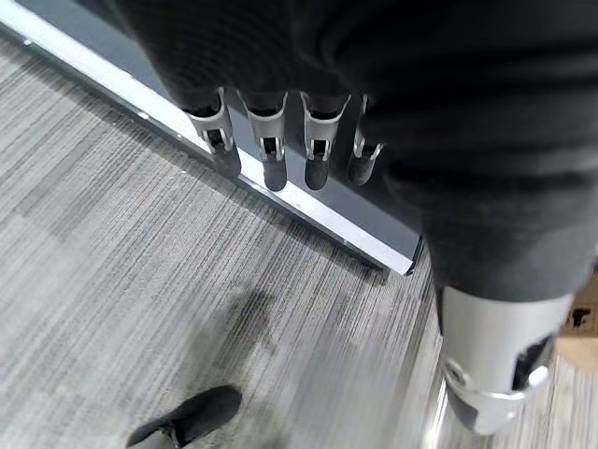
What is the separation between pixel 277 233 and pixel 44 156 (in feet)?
1.366

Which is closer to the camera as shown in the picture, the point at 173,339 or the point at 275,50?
the point at 275,50

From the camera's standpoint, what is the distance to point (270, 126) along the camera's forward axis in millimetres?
146

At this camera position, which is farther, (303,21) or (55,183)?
(55,183)

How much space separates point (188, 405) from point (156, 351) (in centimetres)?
10.2

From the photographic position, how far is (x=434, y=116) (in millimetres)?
51

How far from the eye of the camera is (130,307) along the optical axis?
1.611 feet

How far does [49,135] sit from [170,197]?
22.0cm

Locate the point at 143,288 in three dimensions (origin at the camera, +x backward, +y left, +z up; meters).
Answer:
(-0.502, 0.277, -0.081)

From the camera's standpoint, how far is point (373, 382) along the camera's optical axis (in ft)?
1.905

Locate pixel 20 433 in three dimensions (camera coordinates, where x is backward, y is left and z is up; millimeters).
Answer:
(-415, 414, -279)

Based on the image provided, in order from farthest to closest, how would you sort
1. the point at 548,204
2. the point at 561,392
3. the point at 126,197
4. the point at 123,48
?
the point at 561,392, the point at 126,197, the point at 123,48, the point at 548,204

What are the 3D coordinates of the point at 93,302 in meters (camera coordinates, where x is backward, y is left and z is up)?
(-0.478, 0.344, -0.099)

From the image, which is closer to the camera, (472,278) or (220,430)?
(472,278)

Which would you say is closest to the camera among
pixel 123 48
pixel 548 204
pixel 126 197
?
pixel 548 204

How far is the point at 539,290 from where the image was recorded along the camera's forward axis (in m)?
0.058

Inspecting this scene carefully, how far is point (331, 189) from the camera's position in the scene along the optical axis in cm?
49.2

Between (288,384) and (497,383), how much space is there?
0.520m

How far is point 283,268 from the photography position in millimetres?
580

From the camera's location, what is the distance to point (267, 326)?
547mm

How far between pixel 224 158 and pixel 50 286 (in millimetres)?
489

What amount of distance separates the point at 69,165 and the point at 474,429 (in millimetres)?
646

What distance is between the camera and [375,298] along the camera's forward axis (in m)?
0.624
